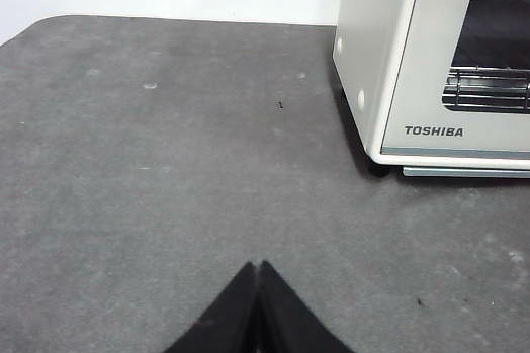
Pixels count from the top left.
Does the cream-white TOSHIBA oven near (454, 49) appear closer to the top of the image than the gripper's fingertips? yes
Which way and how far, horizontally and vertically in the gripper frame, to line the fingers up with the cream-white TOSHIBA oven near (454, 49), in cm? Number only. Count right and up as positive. 12.3, 3.7
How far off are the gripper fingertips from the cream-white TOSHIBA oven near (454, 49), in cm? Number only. 23.2
